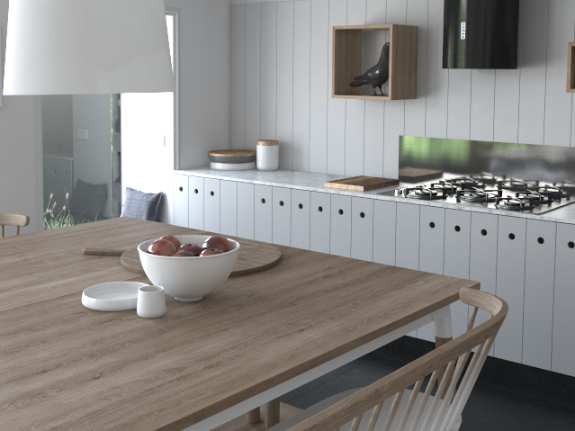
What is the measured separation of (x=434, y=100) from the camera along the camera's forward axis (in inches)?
191

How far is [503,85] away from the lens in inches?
179

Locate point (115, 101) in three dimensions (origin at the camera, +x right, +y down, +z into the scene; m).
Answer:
(-1.27, -0.85, 5.86)

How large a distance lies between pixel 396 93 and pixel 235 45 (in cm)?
161

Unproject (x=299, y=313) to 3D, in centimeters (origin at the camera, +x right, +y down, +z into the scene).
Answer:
(4, 28, 237)

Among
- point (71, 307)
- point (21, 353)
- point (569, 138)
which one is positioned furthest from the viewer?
point (569, 138)

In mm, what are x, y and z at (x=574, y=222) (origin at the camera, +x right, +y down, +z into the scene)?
(1385, 34, 3823)

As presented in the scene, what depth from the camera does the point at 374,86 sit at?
4913 millimetres

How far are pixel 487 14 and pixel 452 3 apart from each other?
8.3 inches

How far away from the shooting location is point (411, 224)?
14.5 feet

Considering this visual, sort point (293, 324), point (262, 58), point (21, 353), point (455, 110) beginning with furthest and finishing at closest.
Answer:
point (262, 58)
point (455, 110)
point (293, 324)
point (21, 353)

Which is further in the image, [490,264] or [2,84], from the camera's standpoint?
[2,84]

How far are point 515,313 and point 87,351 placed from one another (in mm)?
2634

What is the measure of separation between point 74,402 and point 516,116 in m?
3.42

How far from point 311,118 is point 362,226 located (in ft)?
3.77

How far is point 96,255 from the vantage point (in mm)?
3082

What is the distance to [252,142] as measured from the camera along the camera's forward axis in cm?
586

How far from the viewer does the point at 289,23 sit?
5486mm

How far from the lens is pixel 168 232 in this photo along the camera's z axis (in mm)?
3504

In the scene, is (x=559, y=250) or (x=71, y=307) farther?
(x=559, y=250)

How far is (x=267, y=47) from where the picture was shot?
5.64m

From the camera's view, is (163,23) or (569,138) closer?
(163,23)

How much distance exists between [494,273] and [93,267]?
2.16 m
